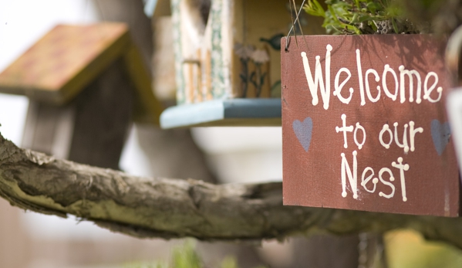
Q: I'm trying to tell which is farther from the camera, the teal painted wood or the gray heart shape at <440, 135>.
a: the gray heart shape b: the teal painted wood
A: b: the teal painted wood
Q: How long is the gray heart shape at <440, 135> in actual size?
a: 5.4 centimeters b: 2.7 centimeters c: 1.3 centimeters d: 10.8 centimeters
A: b: 2.7 centimeters
